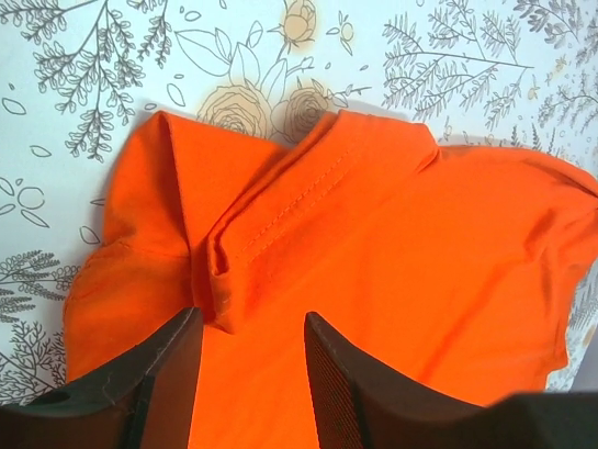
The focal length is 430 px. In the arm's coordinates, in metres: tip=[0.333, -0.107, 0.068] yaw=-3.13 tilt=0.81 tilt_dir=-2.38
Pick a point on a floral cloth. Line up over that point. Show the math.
Floral cloth: at (34, 88)
Spot straight below the gripper: (208, 293)
Offset right in the image ~ -0.047 m
Offset up in the image ~ 0.075 m
Image right, in the arm's axes = (cos(yaw), sin(yaw)) = (cos(-3.13), sin(-3.13)) = (-1.000, -0.012)
Image up, in the arm's axes = (-sin(yaw), cos(yaw)) = (0.012, -1.000)
Move = offset right * image right + offset up * image up = -0.047 * (-1.000, -0.012) + 0.075 * (0.012, -1.000) = (0.048, -0.074) m
Target = tip + move = (0.333, -0.107) + (0.048, -0.074) = (0.381, -0.181) m
Length of the move = sqrt(0.048**2 + (-0.074)**2) = 0.088 m
Lined up before the move (within 0.02 m)? 0.088 >= 0.02, so no
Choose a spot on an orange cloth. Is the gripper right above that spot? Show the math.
Orange cloth: at (443, 257)
Spot straight below the gripper: (208, 293)
Offset right in the image ~ 0.209 m
Offset up in the image ~ -0.033 m (measured parallel to the ground, though from here the point appears above the landing spot)
Image right, in the arm's axes = (cos(yaw), sin(yaw)) = (cos(-3.13), sin(-3.13)) = (-1.000, -0.012)
Image up, in the arm's axes = (-sin(yaw), cos(yaw)) = (0.012, -1.000)
Move = offset right * image right + offset up * image up = 0.209 * (-1.000, -0.012) + (-0.033) * (0.012, -1.000) = (-0.209, 0.030) m
Target = tip + move = (0.333, -0.107) + (-0.209, 0.030) = (0.124, -0.077) m
Length of the move = sqrt((-0.209)**2 + 0.030**2) = 0.211 m
Lined up (within 0.02 m)? 0.211 >= 0.02, so no
